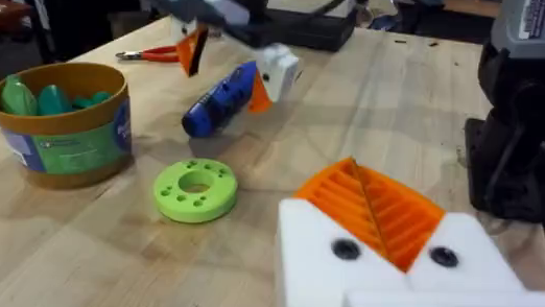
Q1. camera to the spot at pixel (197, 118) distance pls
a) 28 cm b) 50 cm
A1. b)

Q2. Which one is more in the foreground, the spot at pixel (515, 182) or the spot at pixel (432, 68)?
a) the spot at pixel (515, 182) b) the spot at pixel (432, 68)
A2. a)

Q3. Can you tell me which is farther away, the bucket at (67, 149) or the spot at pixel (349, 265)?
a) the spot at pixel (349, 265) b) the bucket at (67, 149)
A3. b)

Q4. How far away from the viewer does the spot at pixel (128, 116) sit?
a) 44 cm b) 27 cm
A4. a)

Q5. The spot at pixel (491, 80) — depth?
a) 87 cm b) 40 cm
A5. b)

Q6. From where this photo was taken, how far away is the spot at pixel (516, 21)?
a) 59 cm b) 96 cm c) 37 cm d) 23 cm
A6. c)

